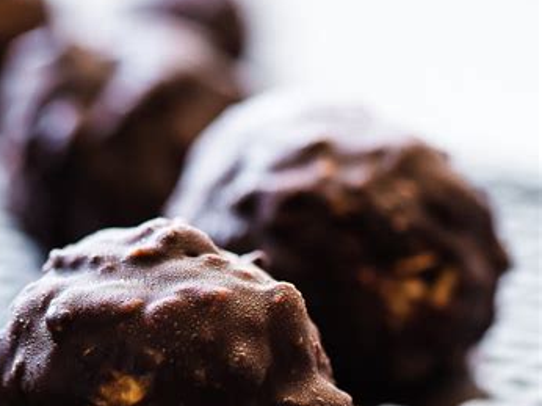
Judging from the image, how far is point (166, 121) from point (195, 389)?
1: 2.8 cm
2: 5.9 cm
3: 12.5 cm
3
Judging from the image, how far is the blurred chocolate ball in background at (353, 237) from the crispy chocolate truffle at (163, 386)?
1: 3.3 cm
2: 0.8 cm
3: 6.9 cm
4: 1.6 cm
3
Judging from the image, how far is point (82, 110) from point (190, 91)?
1.6 cm
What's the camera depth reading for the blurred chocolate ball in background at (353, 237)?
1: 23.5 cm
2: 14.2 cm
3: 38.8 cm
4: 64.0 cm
3
